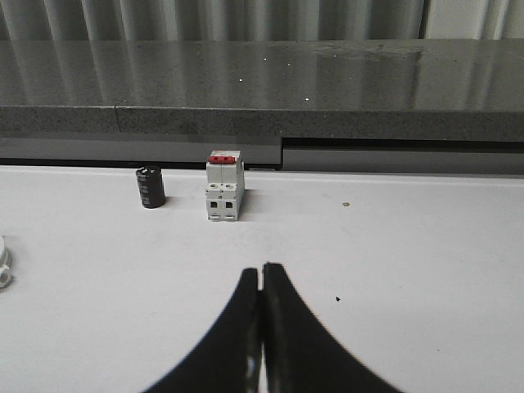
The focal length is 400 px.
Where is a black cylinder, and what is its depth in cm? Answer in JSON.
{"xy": [148, 175], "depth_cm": 48.5}
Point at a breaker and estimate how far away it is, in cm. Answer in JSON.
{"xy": [224, 167], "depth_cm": 45.6}
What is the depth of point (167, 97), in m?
0.581
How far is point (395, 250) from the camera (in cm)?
41.9
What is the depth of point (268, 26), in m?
1.041
